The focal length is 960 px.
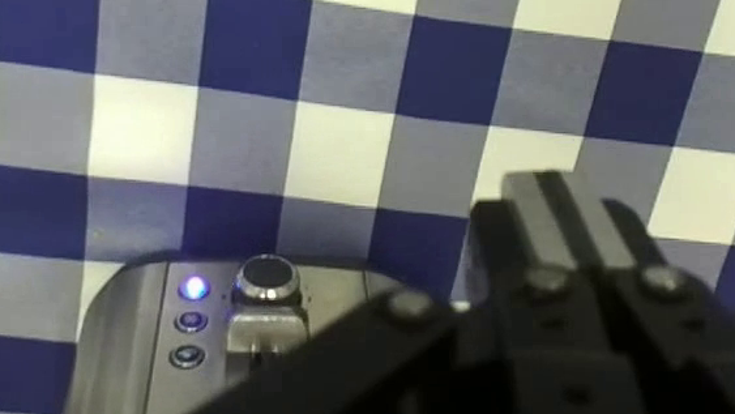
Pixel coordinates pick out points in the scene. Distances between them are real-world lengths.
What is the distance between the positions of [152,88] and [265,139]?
5.0 centimetres

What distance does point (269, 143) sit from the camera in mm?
395

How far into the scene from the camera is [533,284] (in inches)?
5.10

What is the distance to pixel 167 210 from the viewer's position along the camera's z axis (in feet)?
1.33

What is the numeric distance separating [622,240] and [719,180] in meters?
0.30

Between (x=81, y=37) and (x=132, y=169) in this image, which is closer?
(x=81, y=37)

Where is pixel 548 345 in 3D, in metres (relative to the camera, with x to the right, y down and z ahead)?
(0.021, 0.016, 0.115)

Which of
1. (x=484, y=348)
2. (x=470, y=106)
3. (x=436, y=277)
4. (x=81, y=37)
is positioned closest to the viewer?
(x=484, y=348)

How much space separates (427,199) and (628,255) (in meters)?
0.27

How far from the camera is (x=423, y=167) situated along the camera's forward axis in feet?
1.33

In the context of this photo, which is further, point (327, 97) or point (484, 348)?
point (327, 97)

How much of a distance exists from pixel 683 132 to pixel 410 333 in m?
0.32

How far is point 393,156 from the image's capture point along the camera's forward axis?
0.40m

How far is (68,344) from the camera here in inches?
17.14

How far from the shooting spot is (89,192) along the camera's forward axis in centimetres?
40.0

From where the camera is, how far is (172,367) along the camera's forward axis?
0.35 meters

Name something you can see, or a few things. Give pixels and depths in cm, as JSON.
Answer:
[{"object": "lever", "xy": [266, 331], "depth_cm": 35.6}, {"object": "knob", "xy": [270, 276], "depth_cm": 37.1}, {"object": "light", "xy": [192, 287], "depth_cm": 38.0}]

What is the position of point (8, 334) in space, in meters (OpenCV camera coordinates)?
(-0.159, 0.056, 0.431)
